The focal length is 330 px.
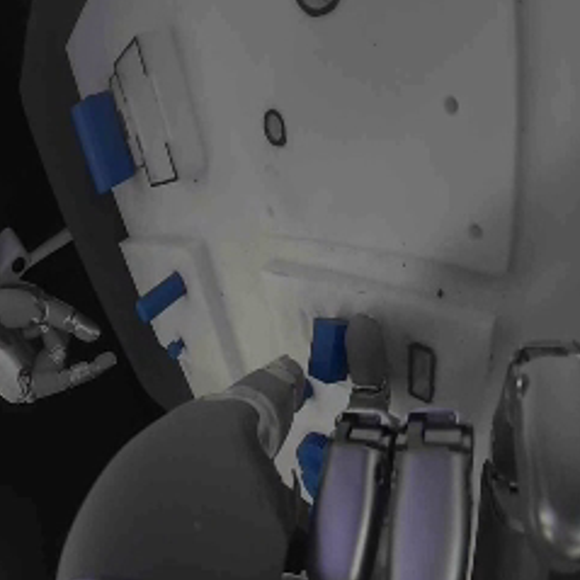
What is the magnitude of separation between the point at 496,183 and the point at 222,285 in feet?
0.58

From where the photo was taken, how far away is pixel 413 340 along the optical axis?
12.2cm

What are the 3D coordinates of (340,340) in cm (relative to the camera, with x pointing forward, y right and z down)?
(14.0, 2.2, 1.7)

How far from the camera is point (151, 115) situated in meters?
0.17

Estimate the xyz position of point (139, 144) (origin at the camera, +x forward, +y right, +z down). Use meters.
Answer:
(0.196, -0.093, -0.077)

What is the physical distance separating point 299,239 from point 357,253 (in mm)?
32

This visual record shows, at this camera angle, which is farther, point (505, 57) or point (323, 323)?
point (323, 323)

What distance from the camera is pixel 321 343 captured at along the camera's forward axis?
14.1 cm

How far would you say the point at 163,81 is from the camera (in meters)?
0.16

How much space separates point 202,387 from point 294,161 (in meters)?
0.23

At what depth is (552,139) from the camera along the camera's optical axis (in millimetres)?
71

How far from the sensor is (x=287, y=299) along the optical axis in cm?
16.8

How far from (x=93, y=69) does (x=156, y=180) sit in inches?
4.90

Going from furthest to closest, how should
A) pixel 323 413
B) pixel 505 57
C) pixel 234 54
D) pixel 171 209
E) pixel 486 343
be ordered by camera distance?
1. pixel 171 209
2. pixel 323 413
3. pixel 234 54
4. pixel 486 343
5. pixel 505 57

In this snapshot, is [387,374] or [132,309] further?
[132,309]

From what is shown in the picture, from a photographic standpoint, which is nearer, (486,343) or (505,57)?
(505,57)

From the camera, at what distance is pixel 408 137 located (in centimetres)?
9.5

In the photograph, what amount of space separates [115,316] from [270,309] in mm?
475

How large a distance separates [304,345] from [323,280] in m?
0.04

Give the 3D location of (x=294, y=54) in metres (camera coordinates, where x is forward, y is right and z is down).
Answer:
(0.110, 0.001, -0.067)

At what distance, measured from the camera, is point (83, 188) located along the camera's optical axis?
38.1 centimetres

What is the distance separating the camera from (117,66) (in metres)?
0.17

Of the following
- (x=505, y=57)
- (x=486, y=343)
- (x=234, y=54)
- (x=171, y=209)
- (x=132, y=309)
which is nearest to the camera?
(x=505, y=57)
